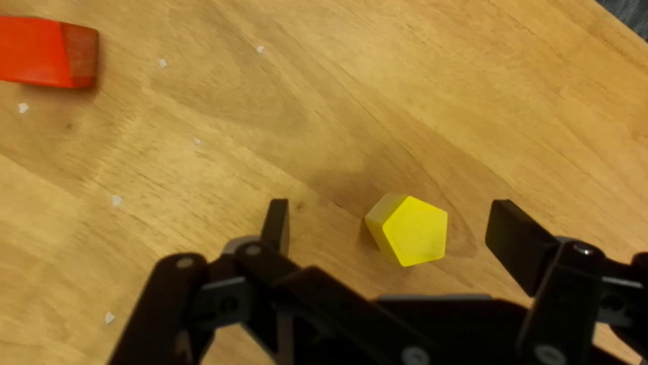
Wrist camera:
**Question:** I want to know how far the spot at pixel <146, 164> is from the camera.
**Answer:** Maybe 23.7 cm.

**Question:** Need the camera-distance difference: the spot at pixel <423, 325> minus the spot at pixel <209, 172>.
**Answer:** My estimate is -15.5 cm.

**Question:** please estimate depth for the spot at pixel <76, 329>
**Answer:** The camera is 23.2 cm from the spot at pixel <76, 329>.

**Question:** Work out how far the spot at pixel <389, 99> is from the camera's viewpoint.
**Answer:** Somewhere near 25.6 cm.

